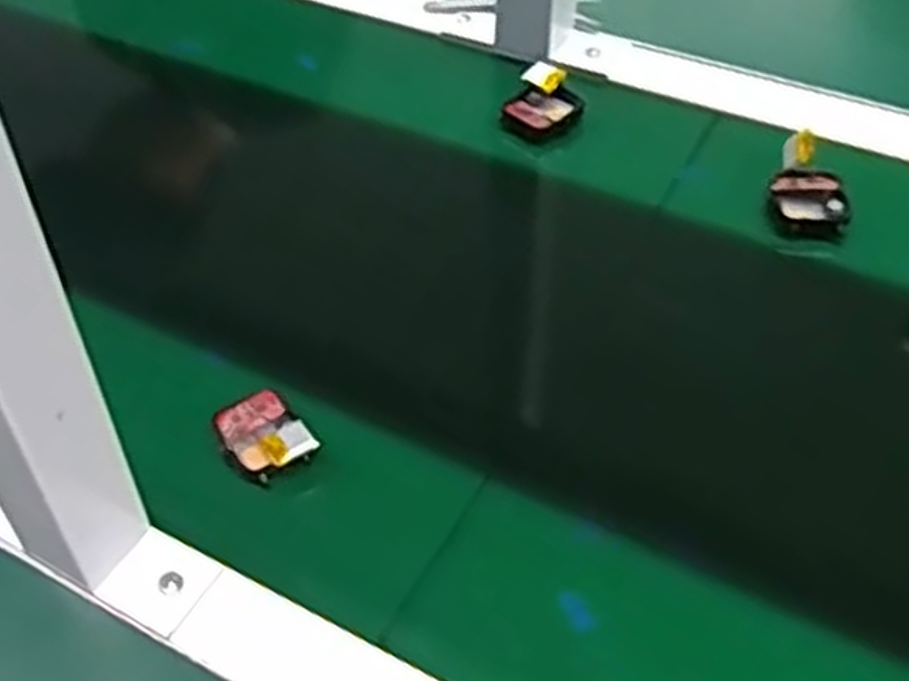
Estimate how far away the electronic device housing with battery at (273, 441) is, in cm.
49.7
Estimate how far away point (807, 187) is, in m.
0.571
